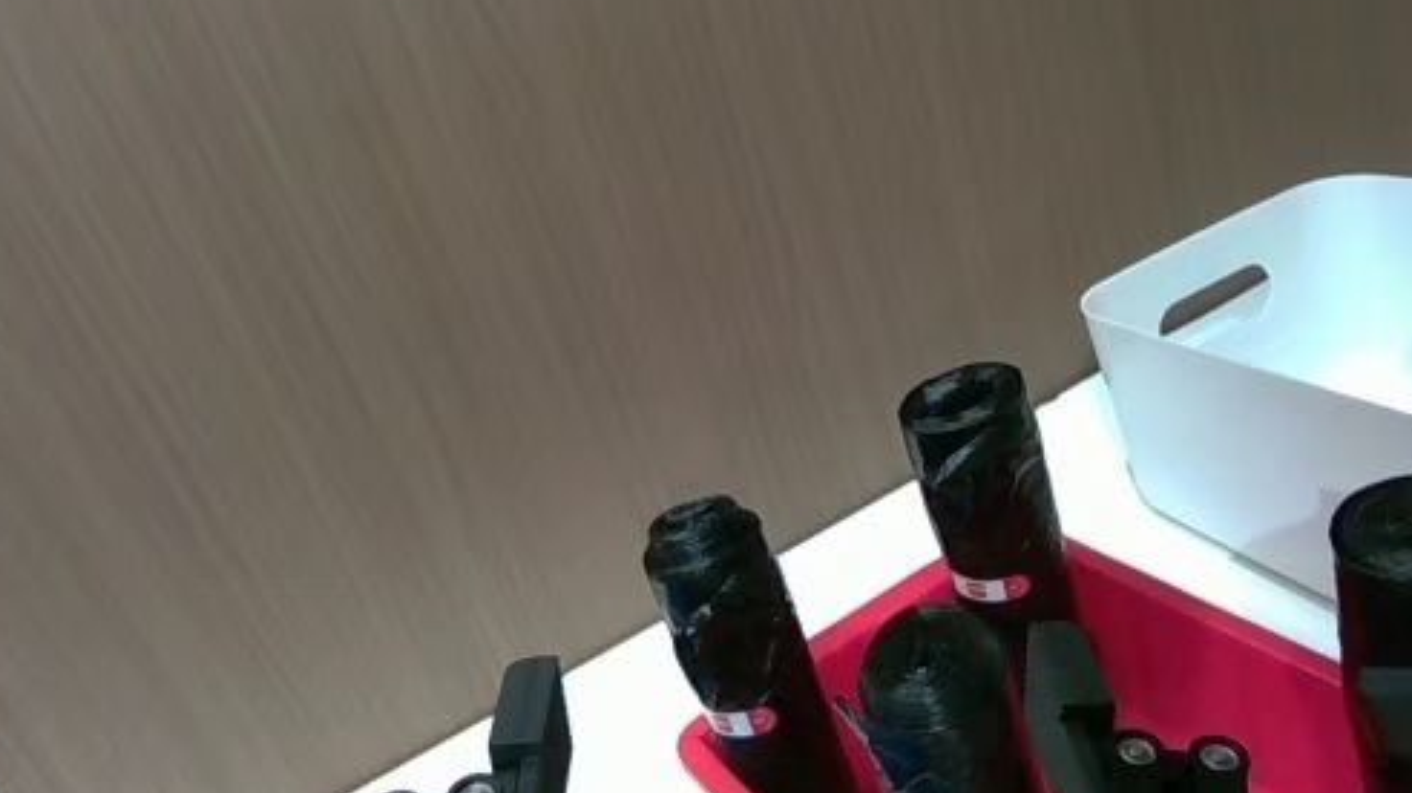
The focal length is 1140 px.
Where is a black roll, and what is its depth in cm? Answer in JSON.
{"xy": [717, 578], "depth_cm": 36.3}
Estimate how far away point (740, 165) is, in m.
0.591
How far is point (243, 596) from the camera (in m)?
0.516
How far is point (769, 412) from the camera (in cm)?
62.7
